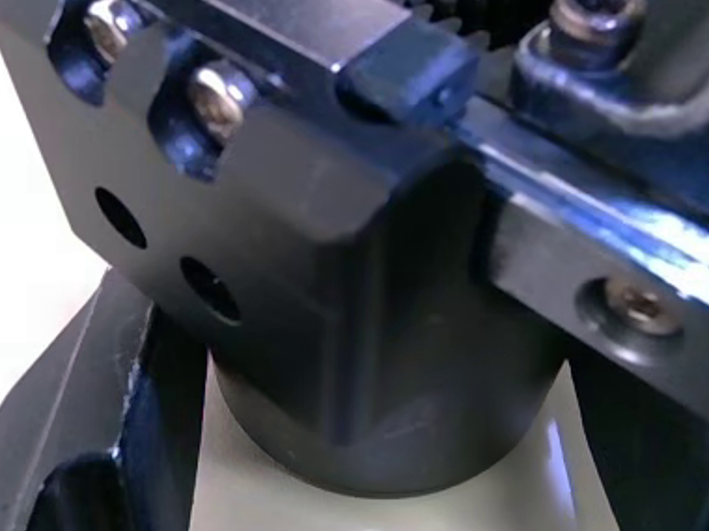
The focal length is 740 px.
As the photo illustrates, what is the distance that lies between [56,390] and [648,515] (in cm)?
5.8

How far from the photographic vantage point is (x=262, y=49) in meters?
0.049

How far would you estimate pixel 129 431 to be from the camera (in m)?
0.061

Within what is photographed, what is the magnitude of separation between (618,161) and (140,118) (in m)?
0.034

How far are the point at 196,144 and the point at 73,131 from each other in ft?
0.039

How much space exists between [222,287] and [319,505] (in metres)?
0.044

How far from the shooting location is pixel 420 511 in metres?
0.092

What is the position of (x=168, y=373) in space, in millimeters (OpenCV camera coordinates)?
(-18, 10, 70)

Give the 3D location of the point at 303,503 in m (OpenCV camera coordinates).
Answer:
(-0.006, 0.029, 0.092)

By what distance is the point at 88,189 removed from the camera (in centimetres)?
5.9

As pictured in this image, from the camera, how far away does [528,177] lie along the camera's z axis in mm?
51

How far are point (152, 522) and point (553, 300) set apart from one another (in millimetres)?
40

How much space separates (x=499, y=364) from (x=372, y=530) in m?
0.034

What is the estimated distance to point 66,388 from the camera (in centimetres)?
6.4

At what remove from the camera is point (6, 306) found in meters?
0.101

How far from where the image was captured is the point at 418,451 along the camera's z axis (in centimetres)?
7.6

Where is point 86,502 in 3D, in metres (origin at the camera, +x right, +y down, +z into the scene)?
(-0.022, 0.019, 0.061)

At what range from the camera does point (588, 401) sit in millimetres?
82
